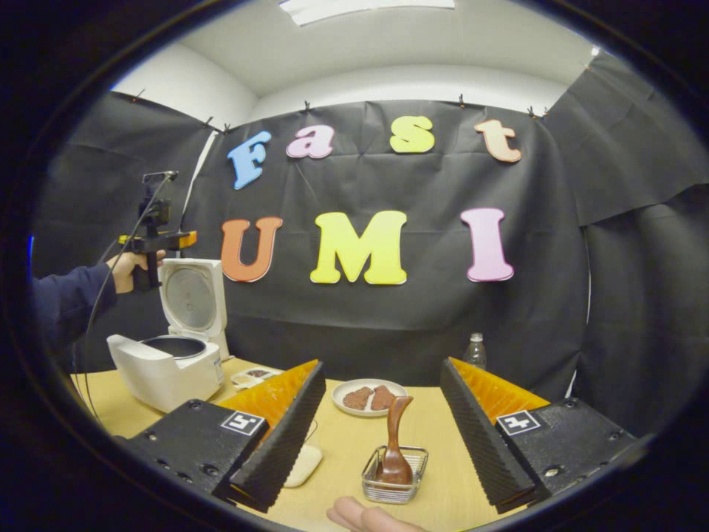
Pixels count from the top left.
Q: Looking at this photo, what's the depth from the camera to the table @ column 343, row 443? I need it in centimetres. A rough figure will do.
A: 36
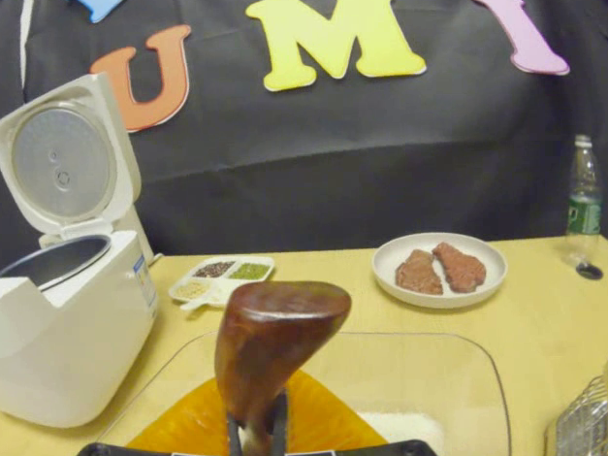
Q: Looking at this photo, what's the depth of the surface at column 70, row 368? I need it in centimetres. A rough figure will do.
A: 18
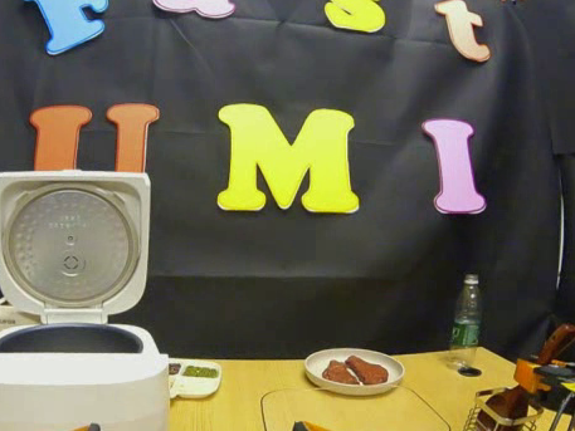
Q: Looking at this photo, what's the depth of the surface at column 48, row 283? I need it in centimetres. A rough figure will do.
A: 48
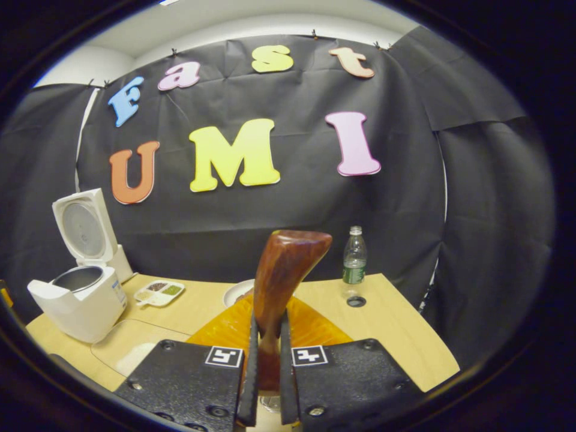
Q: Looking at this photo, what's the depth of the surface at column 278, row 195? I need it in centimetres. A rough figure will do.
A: 68
